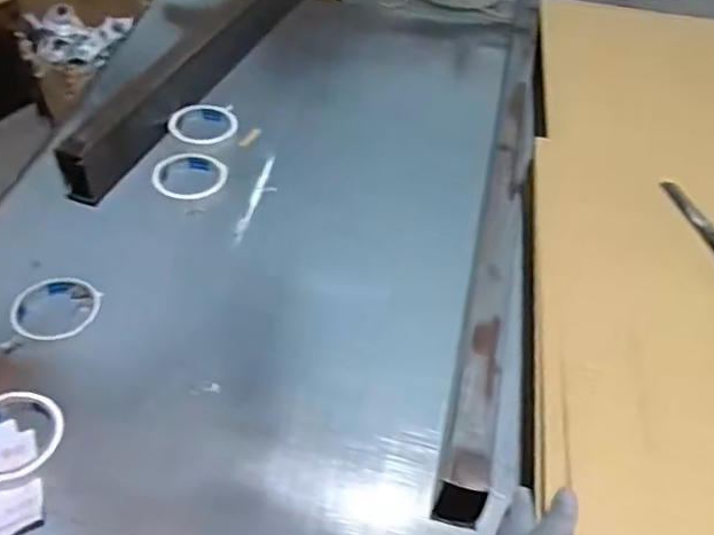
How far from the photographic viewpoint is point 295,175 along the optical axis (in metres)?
0.966

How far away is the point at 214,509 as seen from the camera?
61.9cm

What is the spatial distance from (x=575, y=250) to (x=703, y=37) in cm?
55.3

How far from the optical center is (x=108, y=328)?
0.761 m

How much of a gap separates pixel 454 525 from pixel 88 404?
1.193 ft

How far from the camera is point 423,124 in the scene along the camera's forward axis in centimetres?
106.7

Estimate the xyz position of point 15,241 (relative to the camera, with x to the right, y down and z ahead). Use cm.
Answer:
(-40.5, -3.1, 84.1)

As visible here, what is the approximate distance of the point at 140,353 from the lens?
735mm

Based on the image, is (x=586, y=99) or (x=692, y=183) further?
(x=586, y=99)

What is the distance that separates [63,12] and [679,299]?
2366 millimetres

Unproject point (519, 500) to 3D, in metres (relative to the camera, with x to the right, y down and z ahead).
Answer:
(0.142, 0.202, 0.601)

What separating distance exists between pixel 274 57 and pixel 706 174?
0.703 m

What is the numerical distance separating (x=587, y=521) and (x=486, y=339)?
195 mm

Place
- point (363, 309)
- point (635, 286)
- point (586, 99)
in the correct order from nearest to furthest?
point (635, 286) → point (363, 309) → point (586, 99)

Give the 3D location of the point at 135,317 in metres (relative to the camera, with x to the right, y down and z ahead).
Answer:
(-0.243, 0.055, 0.774)

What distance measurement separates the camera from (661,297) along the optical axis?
718 mm

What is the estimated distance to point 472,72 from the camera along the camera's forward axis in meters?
1.163

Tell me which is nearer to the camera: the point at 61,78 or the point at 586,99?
the point at 586,99

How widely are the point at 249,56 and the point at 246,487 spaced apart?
0.769 meters

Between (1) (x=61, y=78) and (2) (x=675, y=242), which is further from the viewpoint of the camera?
(1) (x=61, y=78)

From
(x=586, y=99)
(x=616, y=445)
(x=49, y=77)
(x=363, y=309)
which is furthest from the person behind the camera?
(x=49, y=77)

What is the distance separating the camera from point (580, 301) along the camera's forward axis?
702 millimetres

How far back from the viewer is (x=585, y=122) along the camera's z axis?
0.941 meters
